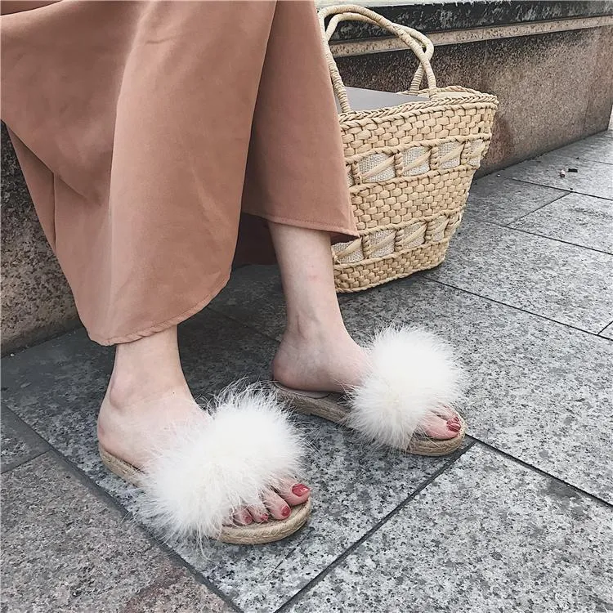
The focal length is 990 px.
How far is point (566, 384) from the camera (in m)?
1.314
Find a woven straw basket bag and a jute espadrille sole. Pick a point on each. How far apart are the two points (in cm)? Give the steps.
Woven straw basket bag: pixel (404, 164), depth ≈ 149.0 cm
Jute espadrille sole: pixel (227, 531), depth ≈ 103.4 cm
Offset in the image plane ≈ 50.7 cm
Depth offset = 149.0 − 103.4 = 45.6 cm
Distance = √(offset in the image plane² + depth offset²) = √(50.7² + 45.6²) = 68.2 cm
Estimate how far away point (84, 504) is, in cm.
110.4
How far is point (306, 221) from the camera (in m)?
1.184
